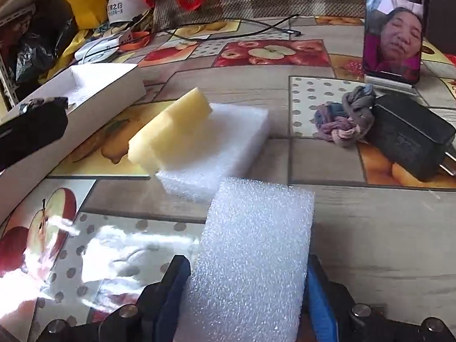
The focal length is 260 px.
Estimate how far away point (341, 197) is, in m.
0.16
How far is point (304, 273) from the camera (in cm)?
10.7
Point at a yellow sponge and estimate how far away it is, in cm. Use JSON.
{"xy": [167, 135], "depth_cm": 15.4}
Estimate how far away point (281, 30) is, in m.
0.41
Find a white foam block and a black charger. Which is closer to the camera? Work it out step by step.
White foam block: at (252, 270), depth ≈ 10.9 cm
Black charger: at (409, 135), depth ≈ 15.2 cm
Depths: 10.9 < 15.2
Answer: white foam block
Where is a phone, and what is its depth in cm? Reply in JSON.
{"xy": [393, 21], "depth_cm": 20.9}
